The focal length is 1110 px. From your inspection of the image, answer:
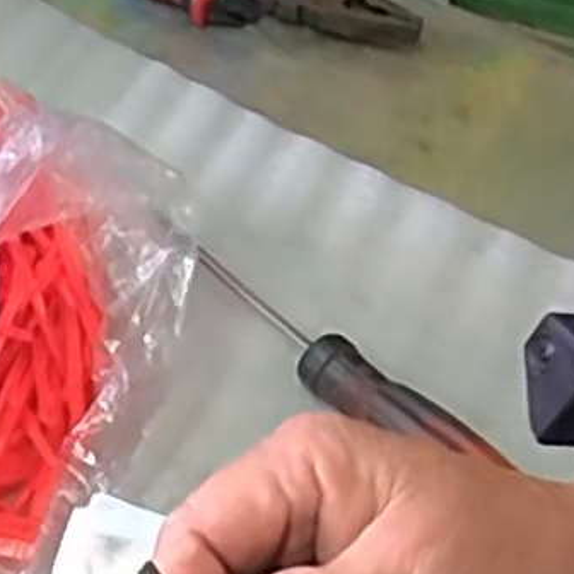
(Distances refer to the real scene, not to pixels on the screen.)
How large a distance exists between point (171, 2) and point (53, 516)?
1.019ft

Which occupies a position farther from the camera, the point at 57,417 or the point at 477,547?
the point at 57,417

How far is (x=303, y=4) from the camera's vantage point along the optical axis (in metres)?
0.565

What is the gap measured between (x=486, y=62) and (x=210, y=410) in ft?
0.826

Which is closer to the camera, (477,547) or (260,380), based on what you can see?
(477,547)

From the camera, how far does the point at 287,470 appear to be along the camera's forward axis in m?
0.250

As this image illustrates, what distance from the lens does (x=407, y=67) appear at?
0.568m

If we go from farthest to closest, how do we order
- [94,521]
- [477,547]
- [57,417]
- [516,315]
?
1. [516,315]
2. [57,417]
3. [94,521]
4. [477,547]

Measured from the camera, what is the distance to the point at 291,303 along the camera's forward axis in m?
0.460

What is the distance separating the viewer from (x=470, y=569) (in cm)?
24.2

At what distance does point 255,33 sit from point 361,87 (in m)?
0.066

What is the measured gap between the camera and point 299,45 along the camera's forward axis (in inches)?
22.52

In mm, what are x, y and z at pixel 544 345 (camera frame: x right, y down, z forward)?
(71, 16, 319)

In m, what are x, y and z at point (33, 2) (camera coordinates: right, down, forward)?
(-0.132, -0.148, 0.559)

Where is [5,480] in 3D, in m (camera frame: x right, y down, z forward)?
(-0.098, 0.068, 0.382)

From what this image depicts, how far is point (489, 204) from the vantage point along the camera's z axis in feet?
1.648

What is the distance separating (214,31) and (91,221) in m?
0.215

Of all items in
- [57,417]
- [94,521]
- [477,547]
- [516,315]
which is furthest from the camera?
[516,315]

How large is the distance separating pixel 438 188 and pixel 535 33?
13.9 centimetres

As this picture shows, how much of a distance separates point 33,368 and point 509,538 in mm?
212

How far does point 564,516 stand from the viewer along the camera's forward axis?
0.264 metres

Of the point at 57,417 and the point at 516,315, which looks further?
the point at 516,315

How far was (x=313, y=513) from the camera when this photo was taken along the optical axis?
9.76 inches
